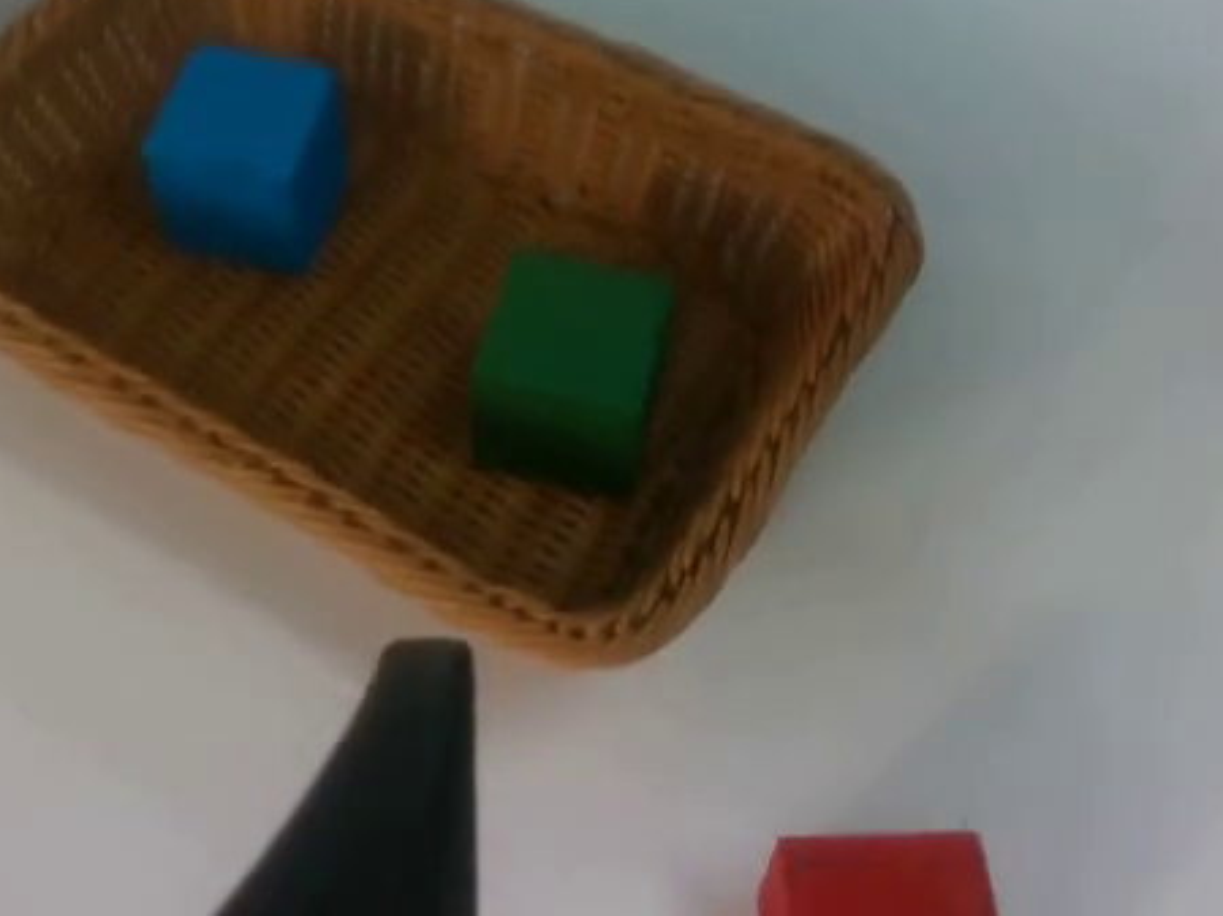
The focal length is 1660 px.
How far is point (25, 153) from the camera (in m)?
0.562
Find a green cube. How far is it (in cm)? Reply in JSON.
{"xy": [566, 365], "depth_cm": 47.6}
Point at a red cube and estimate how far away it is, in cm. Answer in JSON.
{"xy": [857, 873], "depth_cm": 40.8}
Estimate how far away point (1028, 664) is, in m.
0.490
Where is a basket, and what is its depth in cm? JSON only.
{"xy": [512, 129], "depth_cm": 57.2}
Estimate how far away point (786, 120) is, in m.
0.525
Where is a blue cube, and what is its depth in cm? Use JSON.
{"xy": [245, 142], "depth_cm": 52.7}
